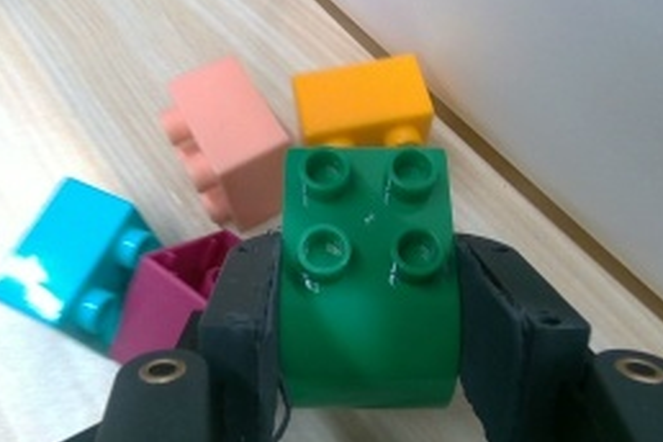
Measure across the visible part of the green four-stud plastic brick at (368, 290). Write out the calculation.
True size ≈ 4.5 cm
Edges: (368, 147), (368, 407)
Size in pixels = 407 − 147 = 260 px
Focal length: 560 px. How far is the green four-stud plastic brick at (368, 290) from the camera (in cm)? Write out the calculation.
Depth = focal length × true size / size in pixels = 560 × 4.5 / 260 = 9.7 cm
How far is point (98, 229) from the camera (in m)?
0.123
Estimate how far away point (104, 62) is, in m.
0.183
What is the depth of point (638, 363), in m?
0.069
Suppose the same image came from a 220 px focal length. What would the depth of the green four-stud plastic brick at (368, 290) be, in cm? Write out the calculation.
Depth = focal length × true size / size in pixels = 220 × 4.5 / 260 = 3.8 cm
